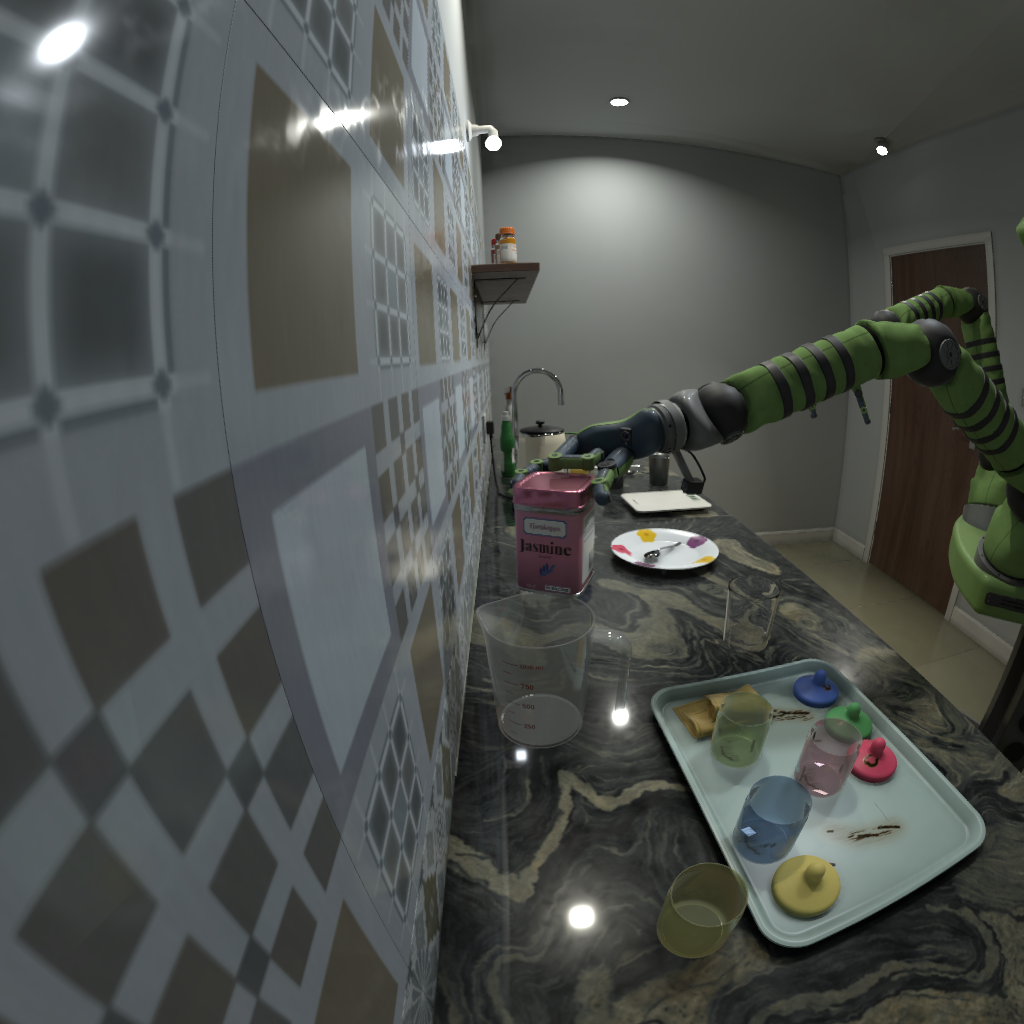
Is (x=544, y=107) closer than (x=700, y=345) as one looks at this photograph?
Yes

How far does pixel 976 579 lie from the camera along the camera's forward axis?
689 millimetres

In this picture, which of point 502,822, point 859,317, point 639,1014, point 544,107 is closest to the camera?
point 639,1014

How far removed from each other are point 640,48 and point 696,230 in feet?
4.336

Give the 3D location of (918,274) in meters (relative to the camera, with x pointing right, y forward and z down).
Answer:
(2.316, 1.986, -1.353)

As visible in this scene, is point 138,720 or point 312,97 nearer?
point 138,720

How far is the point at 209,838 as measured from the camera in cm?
8.4

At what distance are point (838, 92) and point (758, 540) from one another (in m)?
2.293

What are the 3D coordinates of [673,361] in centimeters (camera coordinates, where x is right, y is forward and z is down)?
(97.3, 284.2, -90.7)

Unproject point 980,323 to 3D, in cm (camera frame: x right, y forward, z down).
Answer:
(120.1, 82.9, -48.3)

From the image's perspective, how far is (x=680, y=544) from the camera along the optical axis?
1.066 m

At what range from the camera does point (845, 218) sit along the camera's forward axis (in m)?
2.510

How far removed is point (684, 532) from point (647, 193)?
2449 millimetres

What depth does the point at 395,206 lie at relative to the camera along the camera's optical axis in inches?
12.14

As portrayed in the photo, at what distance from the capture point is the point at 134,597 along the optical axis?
77 mm

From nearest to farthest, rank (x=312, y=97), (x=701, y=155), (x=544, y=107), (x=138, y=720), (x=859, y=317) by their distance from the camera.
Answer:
(x=138, y=720)
(x=312, y=97)
(x=544, y=107)
(x=701, y=155)
(x=859, y=317)

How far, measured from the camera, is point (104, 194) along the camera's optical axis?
58 millimetres

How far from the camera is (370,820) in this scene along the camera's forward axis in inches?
7.89

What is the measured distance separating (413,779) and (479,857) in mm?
162

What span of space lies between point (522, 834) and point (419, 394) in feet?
1.350

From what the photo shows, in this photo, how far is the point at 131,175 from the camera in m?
0.064

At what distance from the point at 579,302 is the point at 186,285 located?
292.4 centimetres

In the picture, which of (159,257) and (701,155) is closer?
(159,257)
